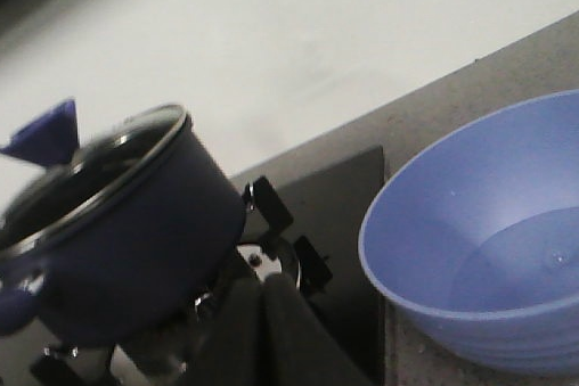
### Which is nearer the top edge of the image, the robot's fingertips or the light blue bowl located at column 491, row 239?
The light blue bowl located at column 491, row 239

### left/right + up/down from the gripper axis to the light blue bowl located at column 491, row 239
4.9in right, 2.9in down

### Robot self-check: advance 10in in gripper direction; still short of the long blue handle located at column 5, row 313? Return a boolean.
False

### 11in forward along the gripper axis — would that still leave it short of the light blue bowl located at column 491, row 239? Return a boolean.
False

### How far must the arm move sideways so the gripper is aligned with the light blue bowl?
4.9in right

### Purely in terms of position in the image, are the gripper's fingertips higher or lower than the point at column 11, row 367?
Higher

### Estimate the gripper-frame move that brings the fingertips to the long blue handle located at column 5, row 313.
5.1in left, 3.9in down, 5.7in forward

